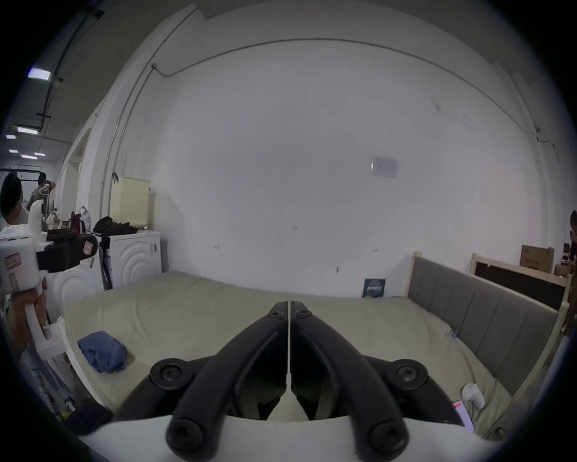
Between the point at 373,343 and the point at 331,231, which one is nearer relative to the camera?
the point at 373,343

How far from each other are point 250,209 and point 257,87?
122.2 cm

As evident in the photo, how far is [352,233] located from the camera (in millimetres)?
1180

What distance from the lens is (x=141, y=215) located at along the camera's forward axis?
50.12 inches

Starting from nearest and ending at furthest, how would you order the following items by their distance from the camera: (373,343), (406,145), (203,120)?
1. (373,343)
2. (406,145)
3. (203,120)

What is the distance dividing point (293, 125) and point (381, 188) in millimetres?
851

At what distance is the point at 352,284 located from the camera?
1.189 metres

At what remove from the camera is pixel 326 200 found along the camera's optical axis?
1.203 m

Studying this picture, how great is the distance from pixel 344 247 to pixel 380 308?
0.499 m

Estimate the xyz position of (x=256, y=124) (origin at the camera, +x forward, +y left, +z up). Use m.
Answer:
(1.269, 0.276, 0.922)

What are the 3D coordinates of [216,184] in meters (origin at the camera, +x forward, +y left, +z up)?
(1.339, 0.619, 0.398)

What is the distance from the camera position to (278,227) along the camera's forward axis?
1265 mm

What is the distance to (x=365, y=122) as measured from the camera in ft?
3.661

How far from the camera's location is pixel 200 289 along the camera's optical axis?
1.041 metres

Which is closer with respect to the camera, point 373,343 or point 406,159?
point 373,343

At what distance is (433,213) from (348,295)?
975mm

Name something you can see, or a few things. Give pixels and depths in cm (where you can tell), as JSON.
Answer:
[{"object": "olive-green bed", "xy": [218, 312], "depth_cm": 79.8}, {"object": "grey padded headboard", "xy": [481, 315]}, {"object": "blue shirt", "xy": [102, 352]}]

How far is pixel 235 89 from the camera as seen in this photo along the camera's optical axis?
1.289 metres
